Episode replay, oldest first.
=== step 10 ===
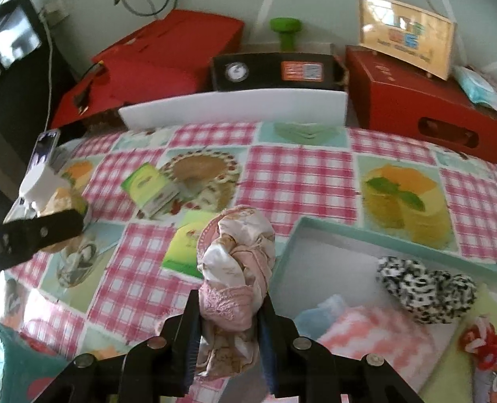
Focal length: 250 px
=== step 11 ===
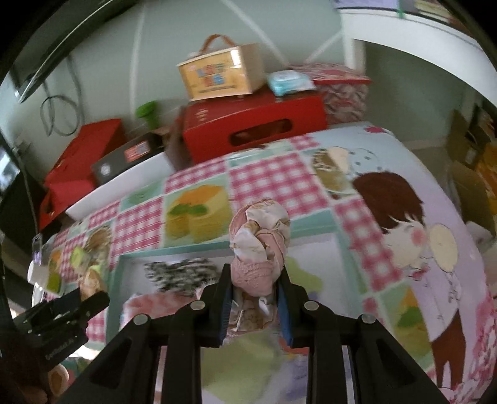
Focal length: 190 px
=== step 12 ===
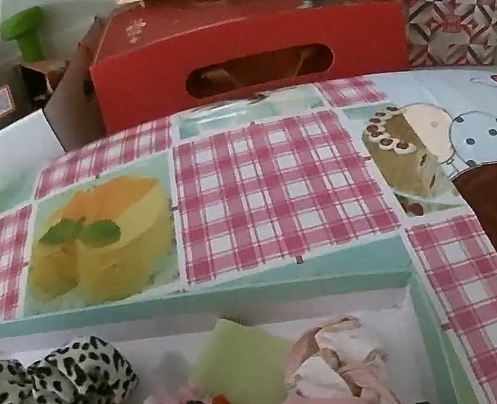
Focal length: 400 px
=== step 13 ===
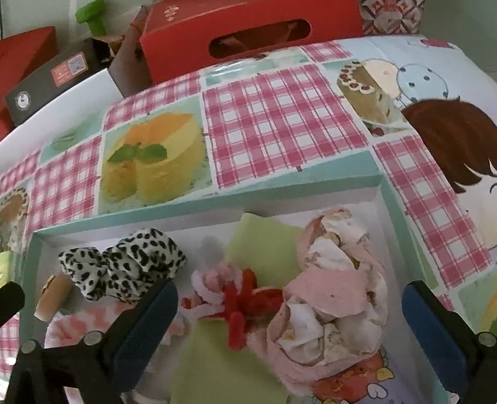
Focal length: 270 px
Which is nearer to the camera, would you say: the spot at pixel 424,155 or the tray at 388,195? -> the tray at 388,195
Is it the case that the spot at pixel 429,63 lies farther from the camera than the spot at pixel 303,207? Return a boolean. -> true
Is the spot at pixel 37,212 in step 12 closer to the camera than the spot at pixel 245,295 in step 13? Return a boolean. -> false
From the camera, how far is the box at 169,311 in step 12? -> approx. 176 mm
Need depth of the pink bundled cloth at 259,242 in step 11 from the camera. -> approx. 96 mm
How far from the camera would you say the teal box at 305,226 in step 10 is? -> approx. 196 mm
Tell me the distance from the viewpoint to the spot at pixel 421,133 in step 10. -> approx. 324 mm
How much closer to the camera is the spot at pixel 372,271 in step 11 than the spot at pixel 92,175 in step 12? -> 117 mm
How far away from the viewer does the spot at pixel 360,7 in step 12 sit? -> approx. 375 mm
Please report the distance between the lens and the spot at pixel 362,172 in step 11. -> approx. 248 mm
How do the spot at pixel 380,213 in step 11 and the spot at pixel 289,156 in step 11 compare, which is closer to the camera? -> the spot at pixel 380,213 in step 11
